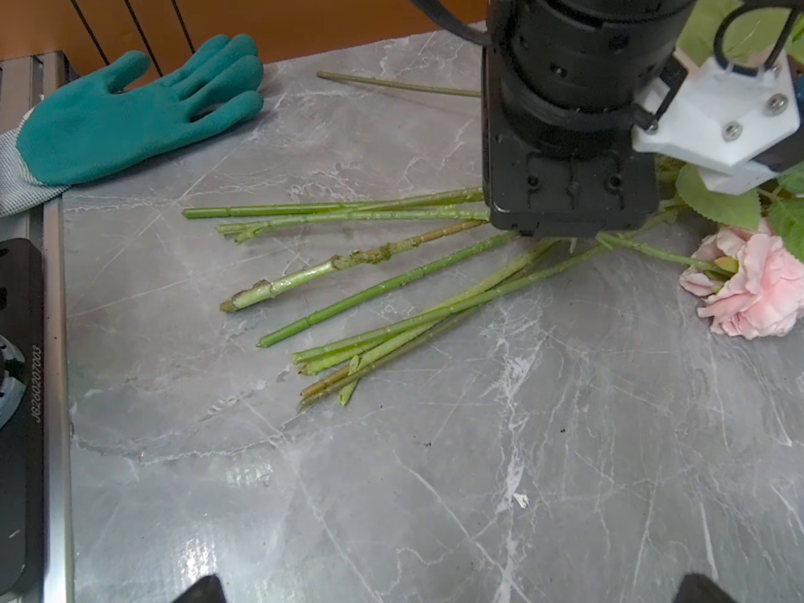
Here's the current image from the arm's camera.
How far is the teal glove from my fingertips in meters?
0.398 m
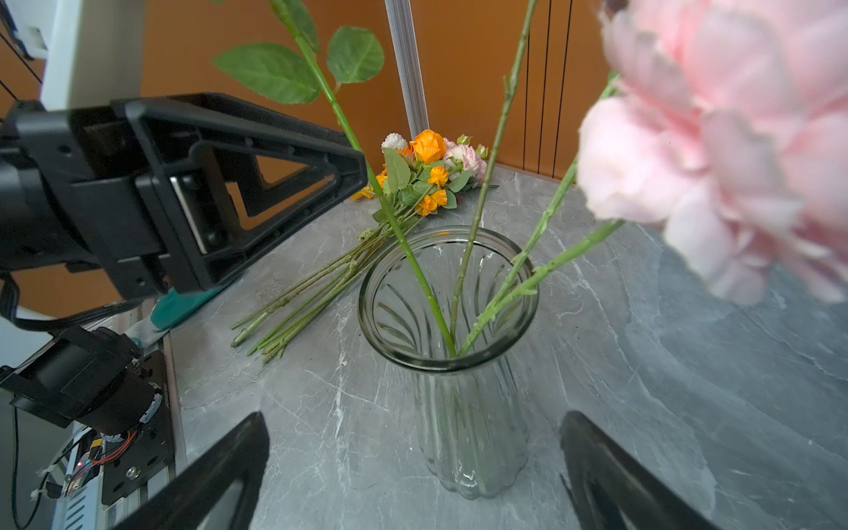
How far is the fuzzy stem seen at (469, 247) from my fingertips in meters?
0.121 m
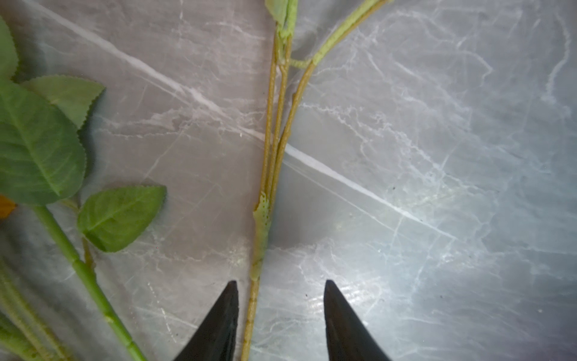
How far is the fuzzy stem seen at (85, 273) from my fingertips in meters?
0.115 m
